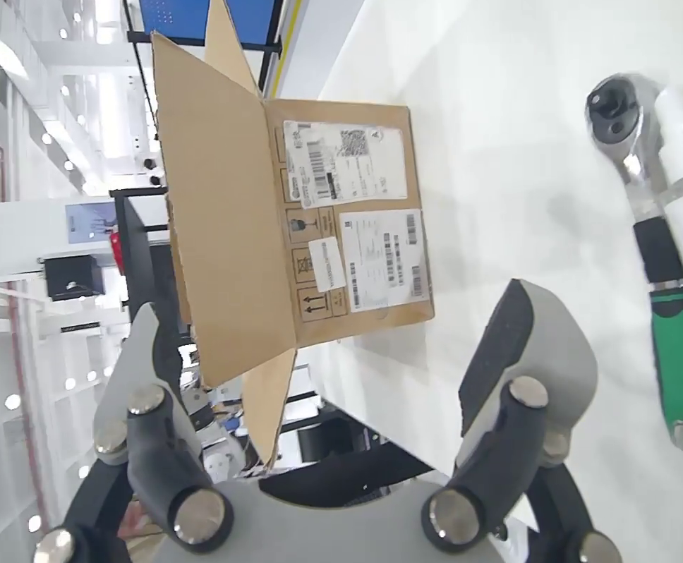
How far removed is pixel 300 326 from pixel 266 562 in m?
0.290

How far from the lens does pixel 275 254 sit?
1.049ft

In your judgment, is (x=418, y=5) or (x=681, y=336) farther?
(x=418, y=5)

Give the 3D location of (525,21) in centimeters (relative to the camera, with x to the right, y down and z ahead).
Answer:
(13.2, -18.6, 22.5)

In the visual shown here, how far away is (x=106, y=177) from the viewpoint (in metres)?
4.776

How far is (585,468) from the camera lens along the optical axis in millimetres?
250

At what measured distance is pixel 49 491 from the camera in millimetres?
4256

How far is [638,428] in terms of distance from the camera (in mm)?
211

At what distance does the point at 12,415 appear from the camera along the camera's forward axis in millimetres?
4238

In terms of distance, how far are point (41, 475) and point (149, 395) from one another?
6.144 meters

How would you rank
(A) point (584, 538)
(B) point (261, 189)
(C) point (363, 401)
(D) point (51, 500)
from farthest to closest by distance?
(D) point (51, 500)
(C) point (363, 401)
(B) point (261, 189)
(A) point (584, 538)

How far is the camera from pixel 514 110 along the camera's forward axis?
251 mm

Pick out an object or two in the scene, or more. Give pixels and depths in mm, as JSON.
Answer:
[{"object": "ratchet wrench", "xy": [668, 293], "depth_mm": 167}]

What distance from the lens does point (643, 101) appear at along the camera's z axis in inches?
6.52

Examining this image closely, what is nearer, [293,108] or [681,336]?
[681,336]

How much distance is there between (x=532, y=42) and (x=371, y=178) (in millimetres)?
183

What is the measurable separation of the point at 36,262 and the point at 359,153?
4.348 m

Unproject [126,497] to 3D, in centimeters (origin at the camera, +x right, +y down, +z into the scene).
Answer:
(-4.9, 4.9, 7.8)
